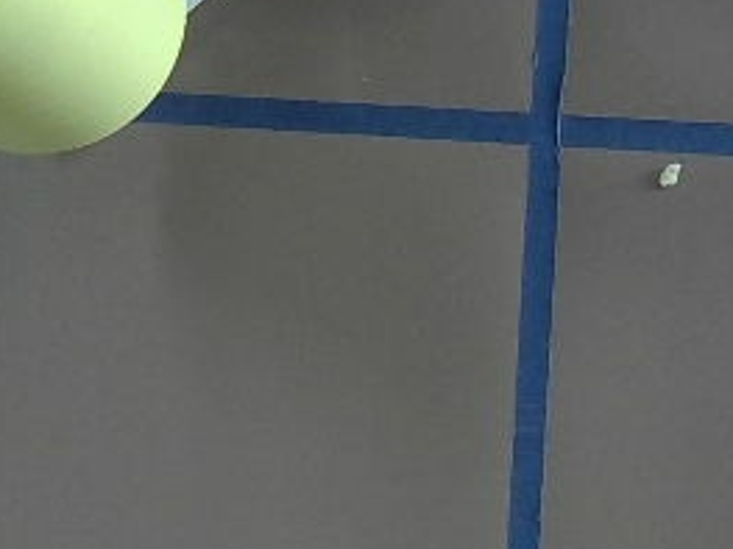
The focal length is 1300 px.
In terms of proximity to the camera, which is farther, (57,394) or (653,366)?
(57,394)

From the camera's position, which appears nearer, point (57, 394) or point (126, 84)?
point (126, 84)

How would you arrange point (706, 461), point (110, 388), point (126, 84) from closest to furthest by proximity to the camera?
1. point (126, 84)
2. point (706, 461)
3. point (110, 388)

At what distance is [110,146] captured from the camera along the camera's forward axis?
0.419 m

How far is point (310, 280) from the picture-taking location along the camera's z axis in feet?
1.336

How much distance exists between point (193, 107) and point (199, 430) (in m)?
0.100

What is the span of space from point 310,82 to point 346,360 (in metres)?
0.087

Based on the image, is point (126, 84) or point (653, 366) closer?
point (126, 84)

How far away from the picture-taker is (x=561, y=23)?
1.319ft

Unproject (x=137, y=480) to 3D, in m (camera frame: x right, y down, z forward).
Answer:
(-0.070, 0.064, 0.410)

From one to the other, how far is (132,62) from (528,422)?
0.159 meters

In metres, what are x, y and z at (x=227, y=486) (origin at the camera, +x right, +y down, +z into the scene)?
(-0.042, 0.065, 0.406)

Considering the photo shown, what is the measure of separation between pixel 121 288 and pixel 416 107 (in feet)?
0.350

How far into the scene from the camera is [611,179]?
39.6 centimetres

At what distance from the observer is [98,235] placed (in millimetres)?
418

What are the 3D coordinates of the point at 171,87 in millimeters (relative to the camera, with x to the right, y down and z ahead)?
(-59, -57, 418)

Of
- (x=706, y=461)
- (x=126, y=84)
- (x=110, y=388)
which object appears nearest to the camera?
(x=126, y=84)

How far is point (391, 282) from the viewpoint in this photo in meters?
0.404

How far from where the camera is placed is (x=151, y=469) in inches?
16.14

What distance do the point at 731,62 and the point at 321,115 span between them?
0.417 ft

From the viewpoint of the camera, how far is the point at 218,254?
0.412 metres

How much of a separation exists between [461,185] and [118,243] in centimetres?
10.7

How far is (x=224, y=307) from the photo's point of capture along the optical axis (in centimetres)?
41.1
